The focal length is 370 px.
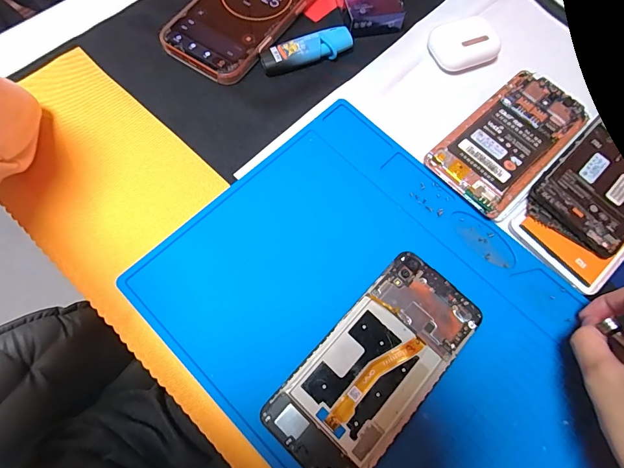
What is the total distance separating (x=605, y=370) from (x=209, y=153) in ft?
0.956

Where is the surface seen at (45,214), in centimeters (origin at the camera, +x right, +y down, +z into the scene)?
(-19.7, -1.4, 27.0)

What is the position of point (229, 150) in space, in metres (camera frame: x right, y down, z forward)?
(-0.066, -0.067, 0.293)

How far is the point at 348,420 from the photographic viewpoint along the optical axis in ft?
0.743

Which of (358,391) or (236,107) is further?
(236,107)

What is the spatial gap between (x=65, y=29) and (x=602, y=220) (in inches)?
19.77

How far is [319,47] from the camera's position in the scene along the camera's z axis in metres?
0.321

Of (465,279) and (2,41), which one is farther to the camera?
(2,41)

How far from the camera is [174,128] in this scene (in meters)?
0.299

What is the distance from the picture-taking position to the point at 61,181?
281mm

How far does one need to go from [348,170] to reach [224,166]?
0.322 ft

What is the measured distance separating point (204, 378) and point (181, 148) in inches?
6.89

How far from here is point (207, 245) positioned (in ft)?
0.881

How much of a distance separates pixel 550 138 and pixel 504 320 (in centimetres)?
15.7

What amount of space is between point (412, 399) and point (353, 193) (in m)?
0.151

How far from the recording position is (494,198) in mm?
279

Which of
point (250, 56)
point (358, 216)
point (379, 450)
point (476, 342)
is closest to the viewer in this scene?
point (379, 450)

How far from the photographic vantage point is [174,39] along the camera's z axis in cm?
31.6

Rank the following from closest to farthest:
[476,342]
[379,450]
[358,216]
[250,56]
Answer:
[379,450] → [476,342] → [358,216] → [250,56]

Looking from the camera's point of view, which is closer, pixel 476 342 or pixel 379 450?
pixel 379 450

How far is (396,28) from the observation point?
13.55 inches

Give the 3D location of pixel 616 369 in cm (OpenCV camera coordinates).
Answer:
(16.1, 7.2, 19.4)

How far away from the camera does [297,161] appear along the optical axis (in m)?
0.291
